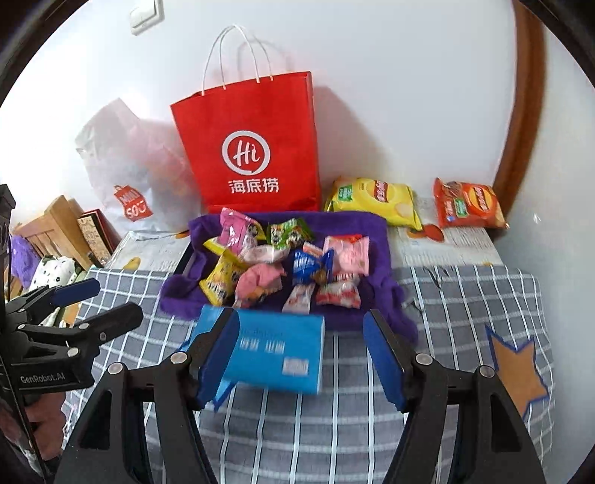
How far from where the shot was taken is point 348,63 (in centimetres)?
31.8

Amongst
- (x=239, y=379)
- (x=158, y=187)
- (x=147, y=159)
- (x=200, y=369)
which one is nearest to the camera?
(x=200, y=369)

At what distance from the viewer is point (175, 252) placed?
0.430m

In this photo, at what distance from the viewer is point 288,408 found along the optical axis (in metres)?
0.219

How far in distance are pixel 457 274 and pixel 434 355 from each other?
0.150 metres

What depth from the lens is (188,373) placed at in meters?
0.066

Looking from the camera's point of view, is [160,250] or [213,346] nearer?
[213,346]

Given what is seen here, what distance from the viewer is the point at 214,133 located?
0.333 meters

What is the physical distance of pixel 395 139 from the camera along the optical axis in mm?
414

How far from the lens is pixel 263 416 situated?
21.3cm

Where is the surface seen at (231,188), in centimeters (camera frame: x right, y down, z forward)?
(-12.2, -9.9, 41.2)

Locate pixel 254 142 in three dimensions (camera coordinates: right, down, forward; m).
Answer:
(-0.068, -0.158, 0.342)

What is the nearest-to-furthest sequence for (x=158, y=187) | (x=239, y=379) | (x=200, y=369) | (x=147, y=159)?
(x=200, y=369) → (x=239, y=379) → (x=147, y=159) → (x=158, y=187)

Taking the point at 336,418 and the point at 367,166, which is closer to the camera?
the point at 336,418

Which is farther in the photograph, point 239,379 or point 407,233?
point 407,233

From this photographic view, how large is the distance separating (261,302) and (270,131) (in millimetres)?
254

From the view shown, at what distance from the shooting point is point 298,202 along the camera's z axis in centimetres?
41.1

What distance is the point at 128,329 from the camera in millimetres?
112

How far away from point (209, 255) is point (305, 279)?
7.21 inches

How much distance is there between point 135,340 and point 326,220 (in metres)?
0.392

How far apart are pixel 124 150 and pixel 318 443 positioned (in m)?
0.520

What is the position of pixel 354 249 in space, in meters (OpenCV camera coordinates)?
(0.080, 0.010, 0.323)

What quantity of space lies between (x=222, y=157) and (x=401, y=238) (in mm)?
349
